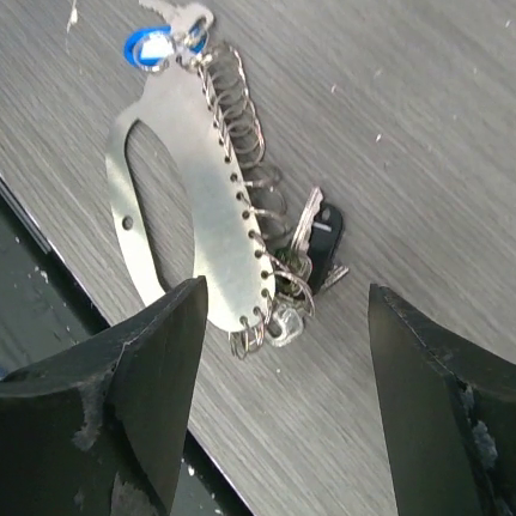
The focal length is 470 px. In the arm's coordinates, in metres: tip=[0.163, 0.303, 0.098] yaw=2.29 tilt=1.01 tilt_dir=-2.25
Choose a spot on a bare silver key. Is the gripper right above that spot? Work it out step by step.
Bare silver key: pixel (188, 17)
Spot straight below the gripper: (332, 295)
Error right in the picture: about -0.077 m
Error up in the picture: about 0.150 m
Picture right, in the arm's axes = (cos(yaw), sin(yaw)) = (cos(2.29), sin(2.29)) = (-0.659, 0.752)
Picture up, in the arm's axes = (-sin(yaw), cos(yaw)) = (-0.752, -0.659)
Move = error right * picture right + error up * picture up = -0.077 * (-0.659, 0.752) + 0.150 * (-0.752, -0.659) = (-0.062, -0.157) m
Goal = tip + move = (0.163, 0.303) + (-0.062, -0.157) = (0.101, 0.146) m
Length of the move = sqrt((-0.062)^2 + (-0.157)^2) = 0.169 m
Lined up (within 0.02 m)? 0.169 >= 0.02, so no
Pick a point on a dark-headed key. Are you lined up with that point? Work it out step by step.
Dark-headed key: pixel (322, 240)
Spot straight below the gripper: (332, 295)
Error right in the picture: about -0.002 m
Error up in the picture: about 0.026 m
Picture right, in the arm's axes = (cos(yaw), sin(yaw)) = (cos(2.29), sin(2.29)) = (-0.659, 0.752)
Picture up, in the arm's axes = (-sin(yaw), cos(yaw)) = (-0.752, -0.659)
Move = error right * picture right + error up * picture up = -0.002 * (-0.659, 0.752) + 0.026 * (-0.752, -0.659) = (-0.018, -0.019) m
Goal = tip + move = (0.163, 0.303) + (-0.018, -0.019) = (0.145, 0.284) m
Length of the move = sqrt((-0.018)^2 + (-0.019)^2) = 0.026 m
Lined up (within 0.02 m)? 0.026 >= 0.02, so no
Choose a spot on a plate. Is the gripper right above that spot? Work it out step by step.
Plate: pixel (214, 210)
Spot straight below the gripper: (332, 295)
Error right in the picture: about -0.056 m
Error up in the picture: about 0.041 m
Picture right, in the arm's axes = (cos(yaw), sin(yaw)) = (cos(2.29), sin(2.29)) = (-0.659, 0.752)
Picture up, in the arm's axes = (-sin(yaw), cos(yaw)) = (-0.752, -0.659)
Move = error right * picture right + error up * picture up = -0.056 * (-0.659, 0.752) + 0.041 * (-0.752, -0.659) = (0.006, -0.069) m
Goal = tip + move = (0.163, 0.303) + (0.006, -0.069) = (0.169, 0.234) m
Length of the move = sqrt(0.006^2 + (-0.069)^2) = 0.069 m
Lined up (within 0.02 m)? 0.069 >= 0.02, so no
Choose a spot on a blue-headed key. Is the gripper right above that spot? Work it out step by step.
Blue-headed key: pixel (149, 46)
Spot straight below the gripper: (332, 295)
Error right in the picture: about -0.100 m
Error up in the picture: about 0.136 m
Picture right, in the arm's axes = (cos(yaw), sin(yaw)) = (cos(2.29), sin(2.29)) = (-0.659, 0.752)
Picture up, in the arm's axes = (-sin(yaw), cos(yaw)) = (-0.752, -0.659)
Move = error right * picture right + error up * picture up = -0.100 * (-0.659, 0.752) + 0.136 * (-0.752, -0.659) = (-0.036, -0.165) m
Goal = tip + move = (0.163, 0.303) + (-0.036, -0.165) = (0.127, 0.138) m
Length of the move = sqrt((-0.036)^2 + (-0.165)^2) = 0.169 m
Lined up (within 0.02 m)? 0.169 >= 0.02, so no
